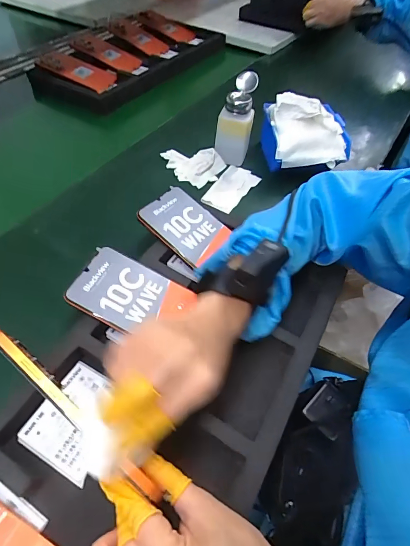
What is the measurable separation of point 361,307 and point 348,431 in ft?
1.649

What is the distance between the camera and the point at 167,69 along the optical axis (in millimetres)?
747

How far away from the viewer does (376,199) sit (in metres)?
0.315

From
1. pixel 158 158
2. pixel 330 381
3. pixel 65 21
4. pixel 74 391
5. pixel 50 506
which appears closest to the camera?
pixel 50 506

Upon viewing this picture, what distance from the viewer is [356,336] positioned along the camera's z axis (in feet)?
2.576

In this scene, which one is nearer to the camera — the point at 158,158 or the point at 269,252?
the point at 269,252

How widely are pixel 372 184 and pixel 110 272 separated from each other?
281 mm

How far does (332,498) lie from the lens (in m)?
0.349

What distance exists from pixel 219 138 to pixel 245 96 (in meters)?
0.068

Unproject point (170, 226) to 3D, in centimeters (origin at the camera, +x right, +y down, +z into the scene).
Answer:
(-4.3, -5.7, 41.1)

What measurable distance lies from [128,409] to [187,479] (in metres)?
0.071

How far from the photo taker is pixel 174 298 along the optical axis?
36.1 cm

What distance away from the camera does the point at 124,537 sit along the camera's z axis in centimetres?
20.9

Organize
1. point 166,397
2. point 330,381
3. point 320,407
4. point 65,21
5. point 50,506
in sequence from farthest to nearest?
point 65,21
point 330,381
point 320,407
point 50,506
point 166,397

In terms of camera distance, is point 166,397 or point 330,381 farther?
point 330,381

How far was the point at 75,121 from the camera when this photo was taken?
72.5cm

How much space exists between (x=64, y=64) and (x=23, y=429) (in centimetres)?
73.1

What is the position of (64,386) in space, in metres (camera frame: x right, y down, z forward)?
(-0.136, 0.110, 0.323)

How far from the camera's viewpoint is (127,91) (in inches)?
26.52

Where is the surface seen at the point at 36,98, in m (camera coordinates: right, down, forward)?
(-0.347, -0.359, 0.686)

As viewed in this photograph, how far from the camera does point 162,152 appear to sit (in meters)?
0.561

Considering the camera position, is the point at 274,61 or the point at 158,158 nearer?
the point at 158,158

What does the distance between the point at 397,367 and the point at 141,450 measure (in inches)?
8.20
